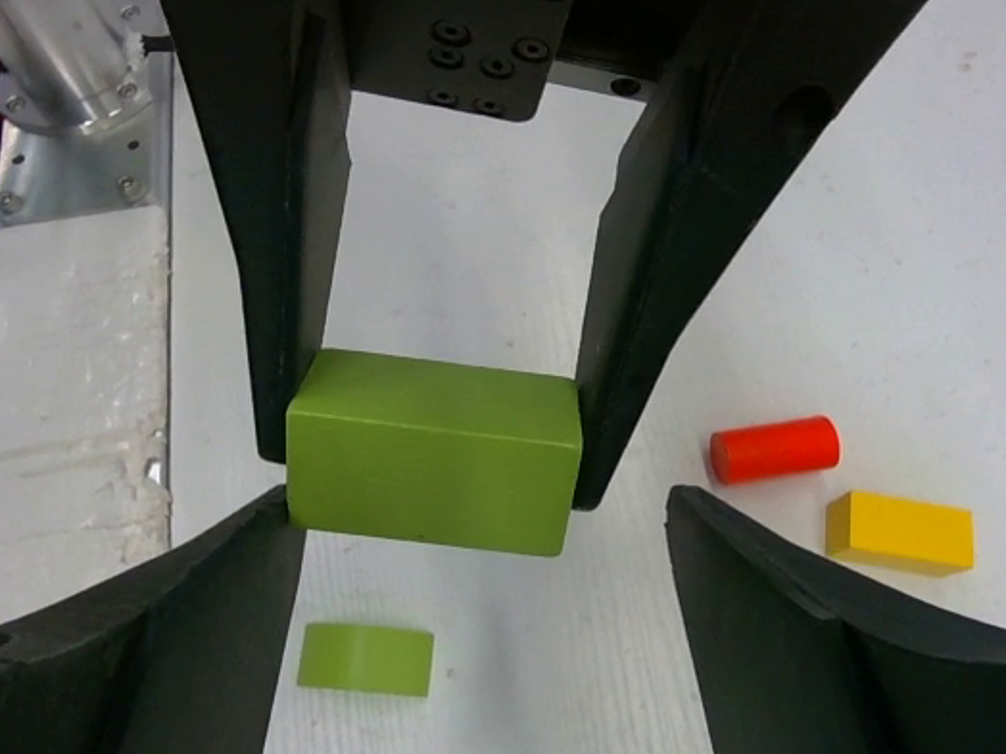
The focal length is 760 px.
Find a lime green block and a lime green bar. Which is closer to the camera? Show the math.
Lime green block: at (419, 449), depth ≈ 13.5 cm
Lime green bar: at (356, 659), depth ≈ 29.7 cm
Compare the depths: 13.5 < 29.7
Closer: lime green block
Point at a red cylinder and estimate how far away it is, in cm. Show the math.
Position in the image: (790, 447)
Endpoints: (710, 461), (839, 439)
Size in the image = √((839 − 710)² + (461 − 439)²) = 131 px
Actual size ≈ 5.6 cm
Distance = focal length × actual size / size in the image = 760 × 5.6 / 131 = 32.5 cm
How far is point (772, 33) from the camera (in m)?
0.088
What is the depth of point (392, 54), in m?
0.133
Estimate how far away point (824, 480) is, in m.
0.340
